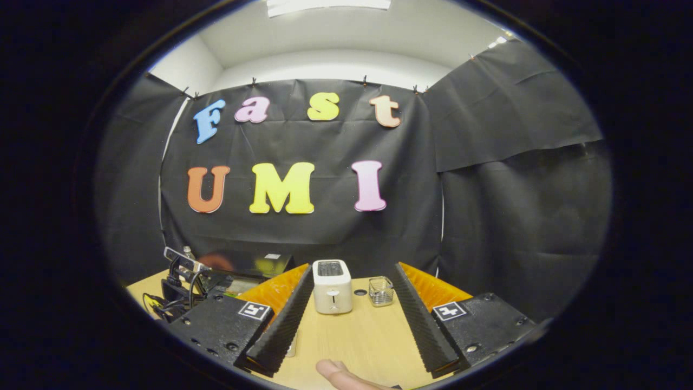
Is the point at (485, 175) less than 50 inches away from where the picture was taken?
Yes
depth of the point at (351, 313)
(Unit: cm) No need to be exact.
48 centimeters
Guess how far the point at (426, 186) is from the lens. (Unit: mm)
959 millimeters
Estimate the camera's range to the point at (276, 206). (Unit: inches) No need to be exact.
34 inches
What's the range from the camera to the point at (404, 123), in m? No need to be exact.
0.96 meters
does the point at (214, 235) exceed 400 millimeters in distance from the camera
Yes
